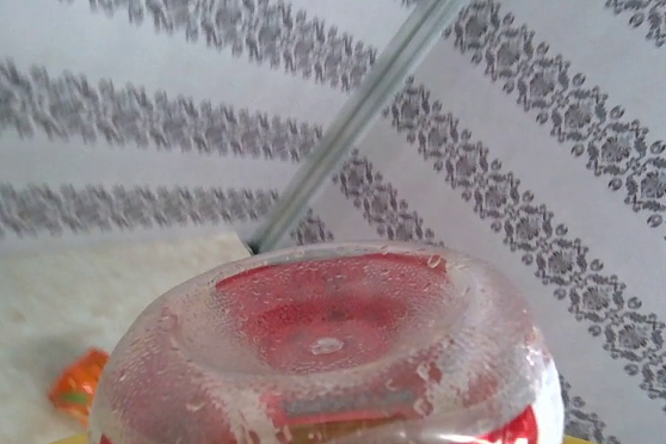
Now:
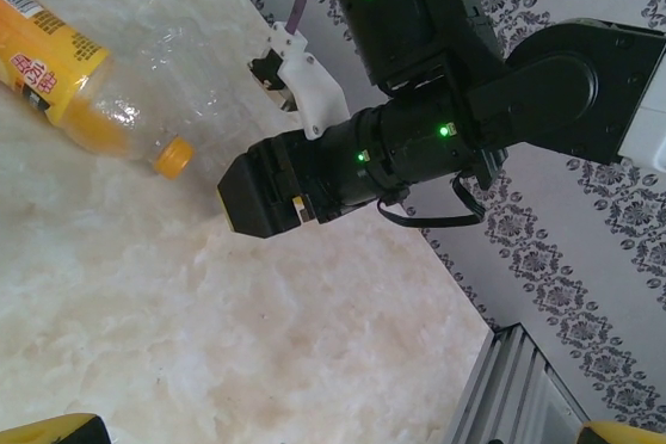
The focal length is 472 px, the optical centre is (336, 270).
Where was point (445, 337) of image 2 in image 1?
out of view
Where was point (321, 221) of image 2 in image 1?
out of view
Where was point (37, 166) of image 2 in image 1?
out of view
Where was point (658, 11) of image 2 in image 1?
[615, 348]
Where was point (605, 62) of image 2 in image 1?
moved
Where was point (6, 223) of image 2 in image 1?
out of view
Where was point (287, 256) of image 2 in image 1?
out of view
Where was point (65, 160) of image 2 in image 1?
out of view
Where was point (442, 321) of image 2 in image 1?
out of view
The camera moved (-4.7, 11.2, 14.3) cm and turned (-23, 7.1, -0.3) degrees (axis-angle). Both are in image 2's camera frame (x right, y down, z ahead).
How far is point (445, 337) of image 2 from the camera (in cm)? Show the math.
Match in image 1: out of view, so can't triangulate
Depth ≈ 54.1 cm
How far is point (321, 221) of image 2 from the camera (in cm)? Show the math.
Match in image 1: out of view, so can't triangulate
Depth ≈ 33.1 cm
